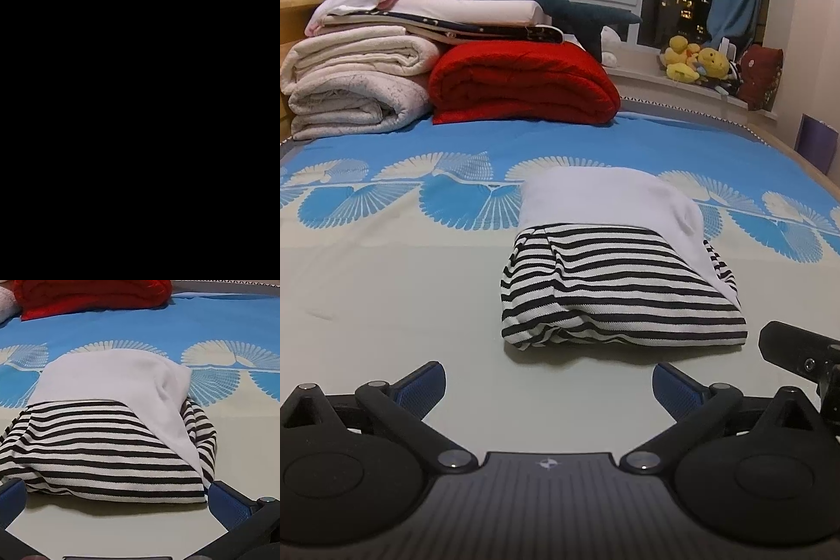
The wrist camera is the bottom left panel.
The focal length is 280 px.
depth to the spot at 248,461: 0.391 m
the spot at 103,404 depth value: 0.386 m
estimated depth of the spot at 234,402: 0.507 m
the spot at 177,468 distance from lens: 0.331 m
